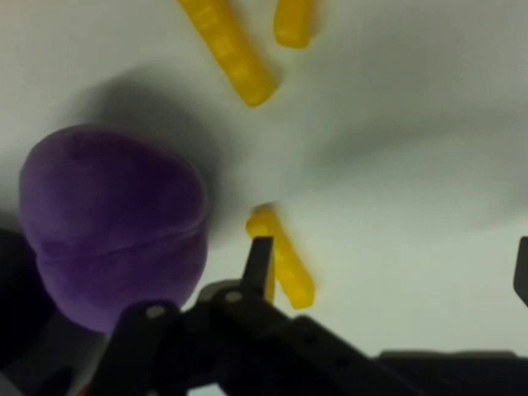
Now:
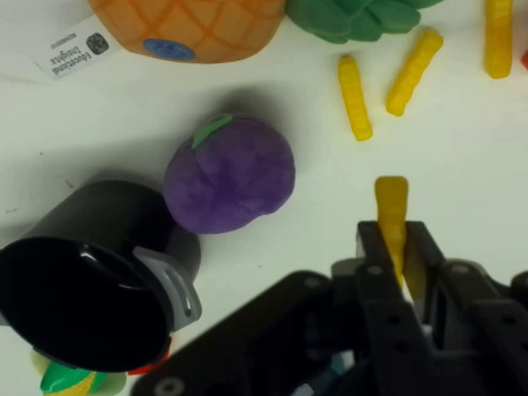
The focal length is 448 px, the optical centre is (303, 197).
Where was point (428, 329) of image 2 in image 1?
on the gripper
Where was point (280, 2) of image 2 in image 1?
out of view
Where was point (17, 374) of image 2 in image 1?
out of view
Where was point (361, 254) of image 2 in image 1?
on the gripper
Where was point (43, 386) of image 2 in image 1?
out of view
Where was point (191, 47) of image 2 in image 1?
out of view
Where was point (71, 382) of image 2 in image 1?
out of view
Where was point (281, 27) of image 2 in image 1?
out of view
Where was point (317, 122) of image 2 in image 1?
[191, 92]
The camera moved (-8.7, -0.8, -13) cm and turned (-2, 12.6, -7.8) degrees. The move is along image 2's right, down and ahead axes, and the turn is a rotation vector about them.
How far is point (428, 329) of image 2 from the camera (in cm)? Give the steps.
Same point in image 1: it moves with the camera, so can't triangulate
Depth ≈ 13.6 cm
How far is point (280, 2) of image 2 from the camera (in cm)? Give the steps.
Same point in image 1: out of view, so can't triangulate
Depth ≈ 21.1 cm
